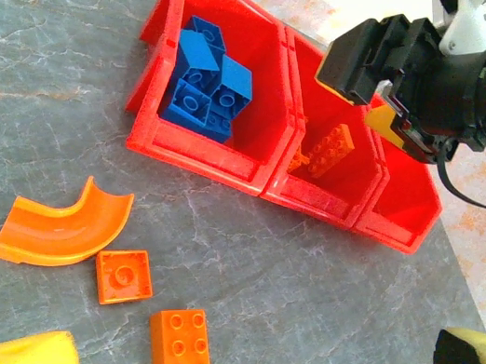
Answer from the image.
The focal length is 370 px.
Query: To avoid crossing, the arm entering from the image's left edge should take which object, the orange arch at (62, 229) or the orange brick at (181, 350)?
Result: The orange arch
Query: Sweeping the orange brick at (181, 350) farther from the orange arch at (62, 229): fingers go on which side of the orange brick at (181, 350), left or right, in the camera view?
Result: Left
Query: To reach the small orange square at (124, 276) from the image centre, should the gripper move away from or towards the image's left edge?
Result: Towards
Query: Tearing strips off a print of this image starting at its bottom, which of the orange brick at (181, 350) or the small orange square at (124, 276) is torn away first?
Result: The orange brick
